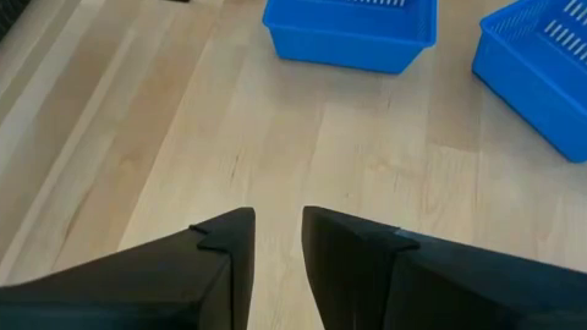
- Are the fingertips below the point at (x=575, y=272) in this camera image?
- Nope
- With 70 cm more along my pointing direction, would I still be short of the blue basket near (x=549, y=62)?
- Nope
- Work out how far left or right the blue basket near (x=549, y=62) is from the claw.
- Right: 0.290 m
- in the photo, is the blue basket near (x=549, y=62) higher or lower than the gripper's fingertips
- Higher
